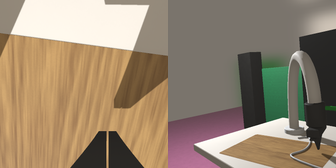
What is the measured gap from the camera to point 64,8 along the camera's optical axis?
0.110m

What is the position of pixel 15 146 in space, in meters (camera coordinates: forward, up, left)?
(0.149, -0.041, 0.045)

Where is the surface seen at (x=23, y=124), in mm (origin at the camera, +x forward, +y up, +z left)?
(141, -25, 38)

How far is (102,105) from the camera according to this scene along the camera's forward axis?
130 mm

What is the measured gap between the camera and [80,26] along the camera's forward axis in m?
0.113

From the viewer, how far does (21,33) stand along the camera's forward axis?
0.118 meters

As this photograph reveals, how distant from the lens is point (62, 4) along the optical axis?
0.360 ft

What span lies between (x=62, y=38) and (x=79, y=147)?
0.235ft

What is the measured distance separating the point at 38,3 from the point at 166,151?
0.117 meters

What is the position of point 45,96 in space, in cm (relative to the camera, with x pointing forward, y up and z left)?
(13.1, -0.7, 2.3)

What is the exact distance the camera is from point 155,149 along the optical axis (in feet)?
0.453

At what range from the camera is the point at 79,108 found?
0.132m

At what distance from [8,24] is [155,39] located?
0.077 m

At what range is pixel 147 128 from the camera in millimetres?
132

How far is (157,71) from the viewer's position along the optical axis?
0.117 meters
